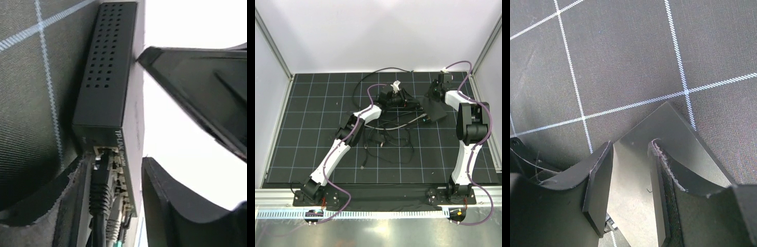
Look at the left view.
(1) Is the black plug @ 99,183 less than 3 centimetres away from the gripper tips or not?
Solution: Yep.
